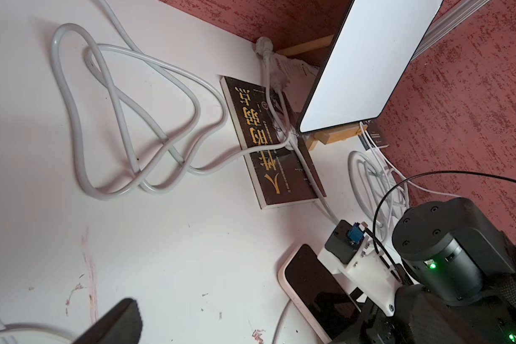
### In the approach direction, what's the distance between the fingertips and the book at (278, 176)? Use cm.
29.3

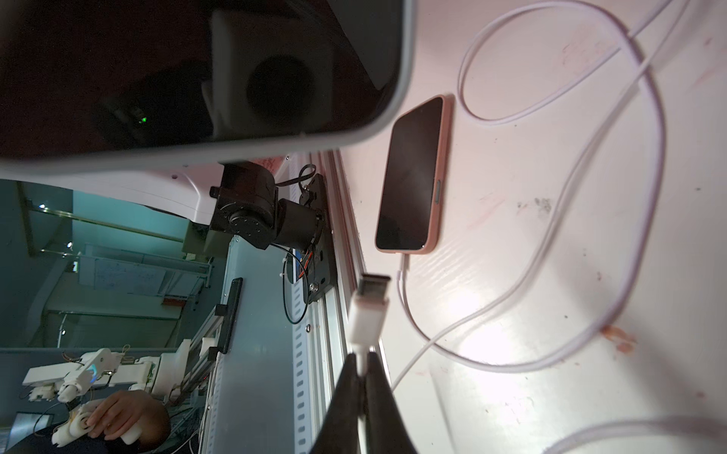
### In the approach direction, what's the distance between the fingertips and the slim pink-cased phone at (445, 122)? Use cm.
19.3

